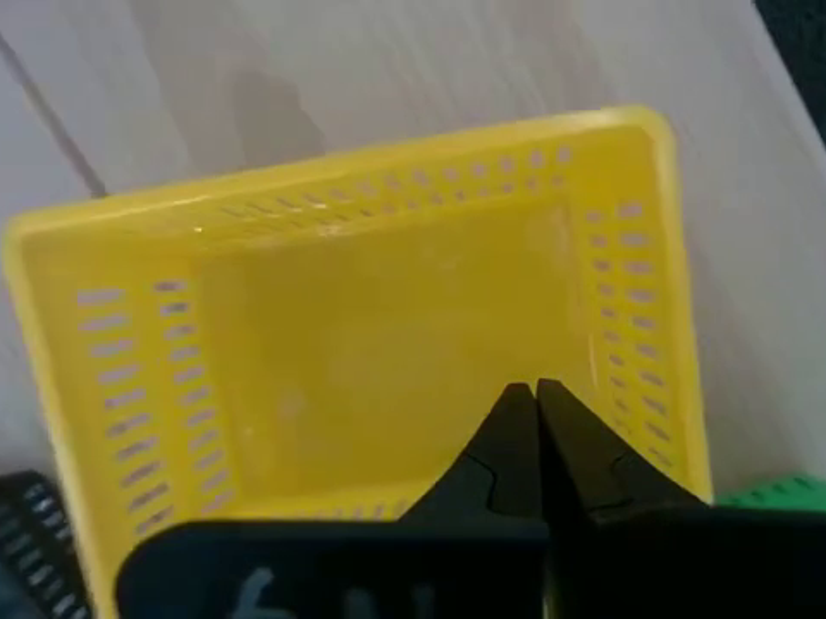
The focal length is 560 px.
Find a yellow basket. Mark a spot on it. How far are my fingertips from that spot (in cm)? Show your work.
Where the fingertips would meet: pixel (524, 407), depth ≈ 10.9 cm
Yellow basket: pixel (358, 344), depth ≈ 19.0 cm
Ahead = object depth - fingertip depth = 19.0 - 10.9 = 8.1 cm
Right of the fingertips ≈ -4.8 cm
Down from the fingertips ≈ -0.7 cm
Distance = √(ahead² + right² + down²) = √(8.1² + (-4.8)² + (-0.7)²) = 9.4 cm
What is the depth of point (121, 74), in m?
0.176
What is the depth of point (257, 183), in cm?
12.2
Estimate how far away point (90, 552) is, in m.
0.137
